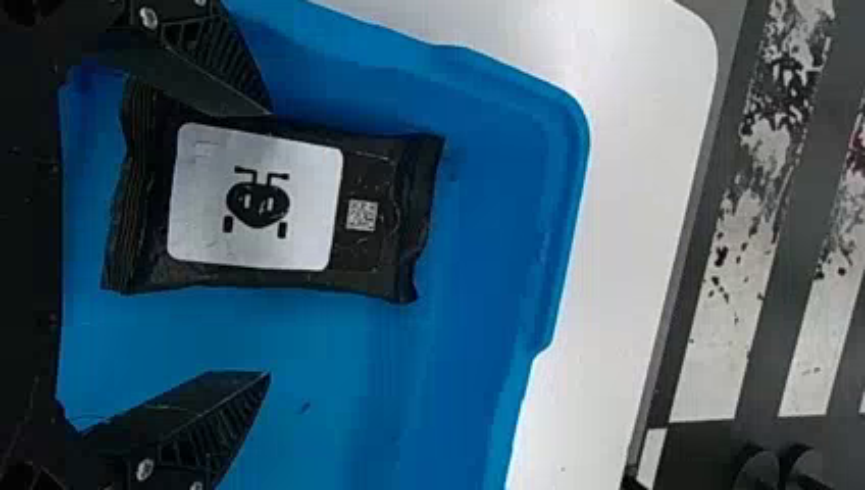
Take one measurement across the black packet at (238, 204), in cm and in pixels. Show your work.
Physical size ≈ 13.7 cm
Endpoints: (119, 185), (427, 235)
Apparent size = √((427 − 119)² + (235 − 185)²) = 312 px
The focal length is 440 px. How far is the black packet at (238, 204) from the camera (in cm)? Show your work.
Depth = focal length × physical size / apparent size = 440 × 13.7 / 312 = 19.3 cm
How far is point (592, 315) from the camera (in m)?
0.322
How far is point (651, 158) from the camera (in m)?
0.326
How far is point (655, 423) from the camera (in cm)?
158.1
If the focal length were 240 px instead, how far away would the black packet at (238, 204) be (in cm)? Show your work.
Depth = focal length × physical size / apparent size = 240 × 13.7 / 312 = 10.5 cm
